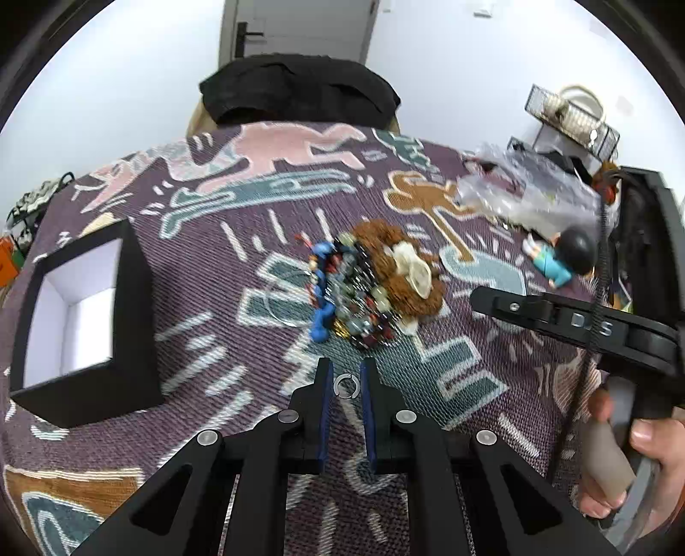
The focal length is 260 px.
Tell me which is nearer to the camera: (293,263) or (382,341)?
(382,341)

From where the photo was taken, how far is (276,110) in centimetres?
45.4

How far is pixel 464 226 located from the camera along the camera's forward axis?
11.49 inches

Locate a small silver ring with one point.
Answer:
[346,386]

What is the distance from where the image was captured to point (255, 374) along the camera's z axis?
5.82 inches

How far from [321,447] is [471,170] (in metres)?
0.54

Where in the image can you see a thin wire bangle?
(283, 306)

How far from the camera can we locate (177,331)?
6.06 inches

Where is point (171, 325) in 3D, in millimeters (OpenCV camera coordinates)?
(-121, 20, 155)

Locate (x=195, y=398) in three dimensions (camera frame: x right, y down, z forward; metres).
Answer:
(-0.089, 0.060, 0.130)

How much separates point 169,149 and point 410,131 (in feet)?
3.79

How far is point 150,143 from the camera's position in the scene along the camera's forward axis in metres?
0.92

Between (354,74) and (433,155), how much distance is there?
0.31m

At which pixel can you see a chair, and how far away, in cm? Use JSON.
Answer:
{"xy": [300, 92], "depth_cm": 46.2}

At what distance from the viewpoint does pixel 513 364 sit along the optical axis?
0.590 feet

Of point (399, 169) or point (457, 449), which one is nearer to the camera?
point (457, 449)

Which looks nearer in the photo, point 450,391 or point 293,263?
point 450,391

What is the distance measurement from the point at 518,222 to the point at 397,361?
0.25 m

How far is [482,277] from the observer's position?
0.783ft

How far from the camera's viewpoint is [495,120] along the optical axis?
67.7 cm
